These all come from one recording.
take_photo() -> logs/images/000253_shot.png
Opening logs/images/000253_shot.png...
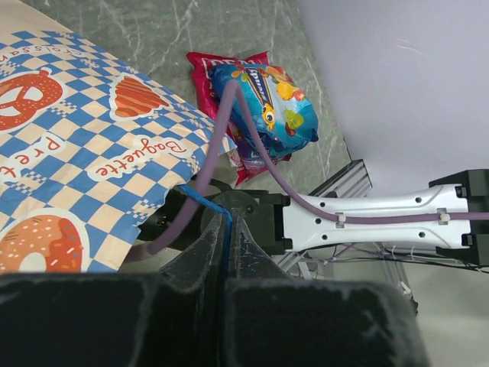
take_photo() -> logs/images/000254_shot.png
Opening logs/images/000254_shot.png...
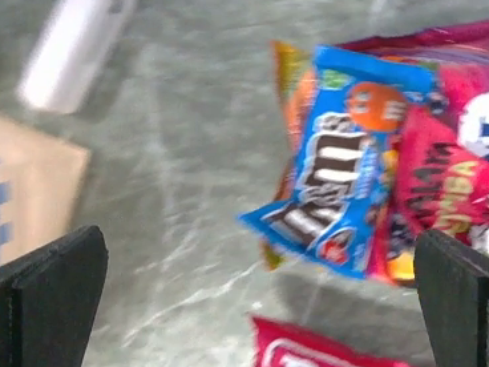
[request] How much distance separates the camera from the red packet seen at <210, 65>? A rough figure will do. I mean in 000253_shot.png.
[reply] Approx. 504mm.
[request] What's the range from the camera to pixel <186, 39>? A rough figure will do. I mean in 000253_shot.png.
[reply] Approx. 541mm.
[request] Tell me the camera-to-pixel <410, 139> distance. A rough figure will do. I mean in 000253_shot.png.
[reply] Approx. 770mm.
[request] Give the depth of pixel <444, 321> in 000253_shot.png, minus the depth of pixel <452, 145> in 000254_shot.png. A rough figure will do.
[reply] 608mm.
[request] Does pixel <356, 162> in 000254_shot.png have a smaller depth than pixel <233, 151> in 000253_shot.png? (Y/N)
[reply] Y.
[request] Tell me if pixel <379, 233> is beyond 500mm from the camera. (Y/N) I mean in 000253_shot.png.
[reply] N.
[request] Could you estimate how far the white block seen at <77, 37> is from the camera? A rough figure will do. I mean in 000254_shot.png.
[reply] Approx. 359mm.
